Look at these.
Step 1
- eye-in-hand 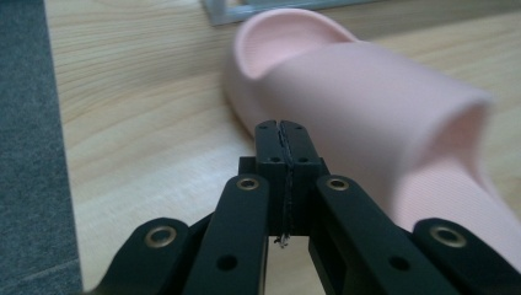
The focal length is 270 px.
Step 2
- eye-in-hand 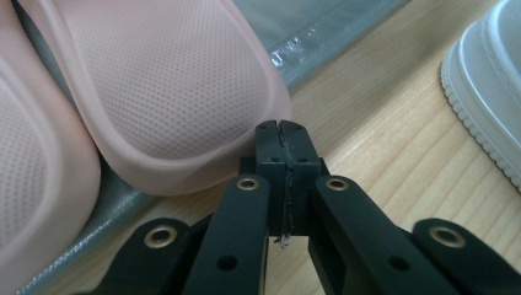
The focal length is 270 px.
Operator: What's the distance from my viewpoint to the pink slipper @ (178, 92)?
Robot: I'd say 114 millimetres.
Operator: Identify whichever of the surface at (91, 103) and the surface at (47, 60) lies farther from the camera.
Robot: It would be the surface at (47, 60).
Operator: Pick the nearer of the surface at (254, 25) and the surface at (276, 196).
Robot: The surface at (276, 196), it seems.
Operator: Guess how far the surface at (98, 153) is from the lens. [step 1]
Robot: Estimated at 155 millimetres.
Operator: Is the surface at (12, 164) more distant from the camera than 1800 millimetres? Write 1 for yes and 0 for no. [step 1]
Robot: 0
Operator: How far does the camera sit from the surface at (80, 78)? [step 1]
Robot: It's roughly 172 millimetres from the lens.
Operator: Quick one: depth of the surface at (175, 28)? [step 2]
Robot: About 129 millimetres.
